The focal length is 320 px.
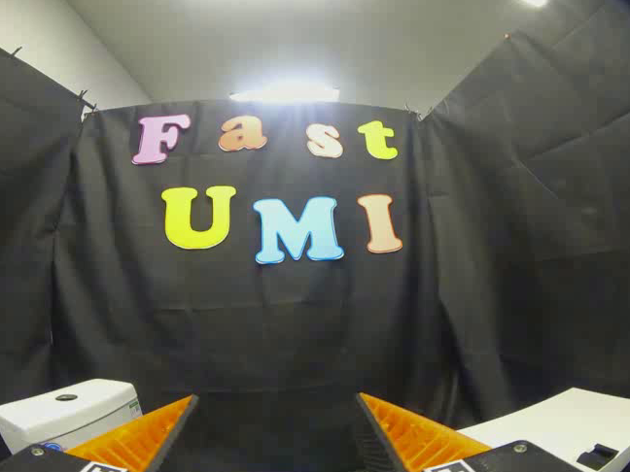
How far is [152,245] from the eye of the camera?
1156 mm

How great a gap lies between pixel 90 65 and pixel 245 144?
7.216 ft

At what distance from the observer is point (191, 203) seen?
4.186 feet

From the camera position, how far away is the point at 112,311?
0.997m

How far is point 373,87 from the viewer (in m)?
3.204

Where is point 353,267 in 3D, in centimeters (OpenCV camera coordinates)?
(15.1, 13.8, 122.8)

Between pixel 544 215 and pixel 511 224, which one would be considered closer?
pixel 544 215

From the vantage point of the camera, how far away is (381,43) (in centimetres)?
254.4

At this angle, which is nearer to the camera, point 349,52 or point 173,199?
point 173,199

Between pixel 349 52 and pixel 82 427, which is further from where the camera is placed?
pixel 349 52

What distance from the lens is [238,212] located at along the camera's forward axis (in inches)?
50.32

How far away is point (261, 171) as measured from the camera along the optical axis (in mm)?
1384

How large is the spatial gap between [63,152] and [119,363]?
120.6 centimetres

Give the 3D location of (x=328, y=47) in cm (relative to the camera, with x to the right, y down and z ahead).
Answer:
(18.3, -218.2, 265.7)

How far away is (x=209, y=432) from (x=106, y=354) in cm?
51.8

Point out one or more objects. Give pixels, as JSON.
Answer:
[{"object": "white tank", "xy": [64, 414]}]

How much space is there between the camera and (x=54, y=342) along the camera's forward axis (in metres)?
0.851

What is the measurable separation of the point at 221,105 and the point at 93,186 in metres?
0.838
